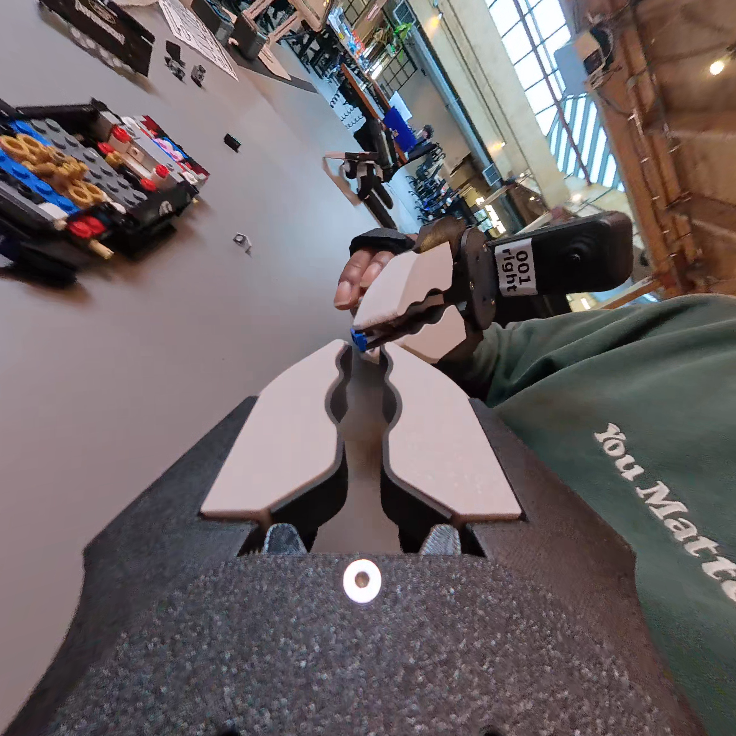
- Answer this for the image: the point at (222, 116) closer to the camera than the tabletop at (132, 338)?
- No
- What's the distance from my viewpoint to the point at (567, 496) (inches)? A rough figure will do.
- About 3 inches
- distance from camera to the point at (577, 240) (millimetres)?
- About 185 millimetres
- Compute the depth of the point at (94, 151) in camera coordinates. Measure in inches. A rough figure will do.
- About 6 inches
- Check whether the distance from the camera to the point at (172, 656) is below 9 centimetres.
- Yes
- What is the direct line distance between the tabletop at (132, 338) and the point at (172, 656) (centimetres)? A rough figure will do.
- About 15 centimetres
